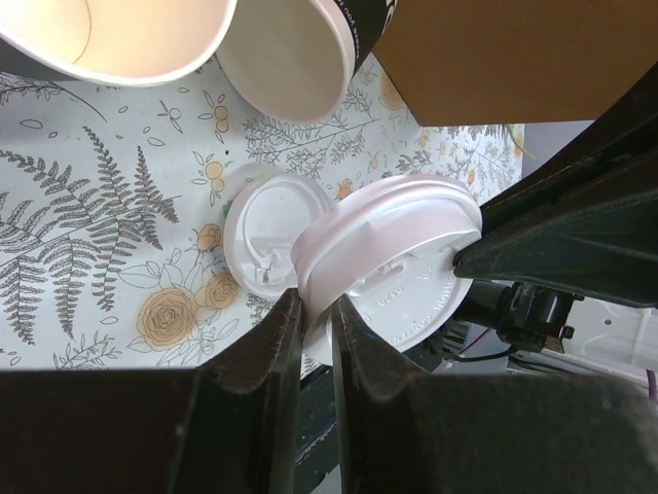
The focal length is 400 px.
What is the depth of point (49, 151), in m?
0.19
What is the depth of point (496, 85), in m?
0.32
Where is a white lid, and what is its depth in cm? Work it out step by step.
Pixel: (278, 206)
Edges: (245, 288), (293, 175)
Size in pixels = √((293 - 245)² + (288 - 175)²) = 123 px
Real size ≈ 8.6 cm
Distance = focal length × real size / size in pixels = 400 × 8.6 / 123 = 28.0 cm
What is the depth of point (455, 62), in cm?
31.5
